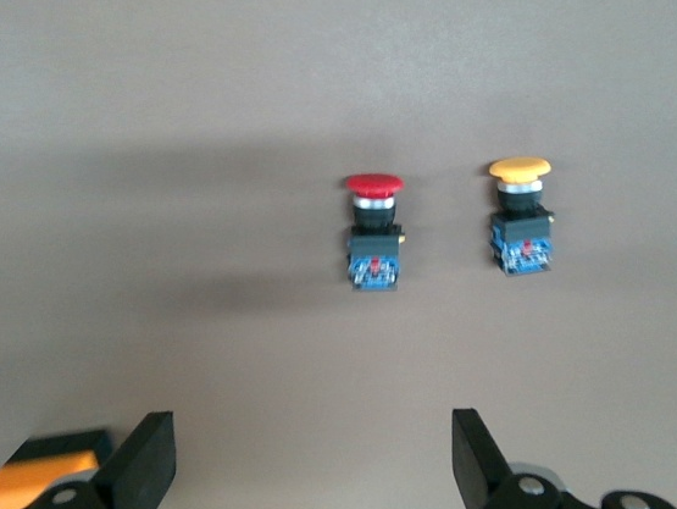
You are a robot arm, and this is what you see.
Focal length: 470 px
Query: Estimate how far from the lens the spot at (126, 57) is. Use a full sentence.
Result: The estimated depth of the spot at (126, 57) from the camera is 309 millimeters.
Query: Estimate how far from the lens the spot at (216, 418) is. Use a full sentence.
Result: The estimated depth of the spot at (216, 418) from the camera is 394 millimeters.
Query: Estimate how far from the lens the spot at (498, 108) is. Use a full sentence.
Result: The estimated depth of the spot at (498, 108) from the camera is 324 millimeters.
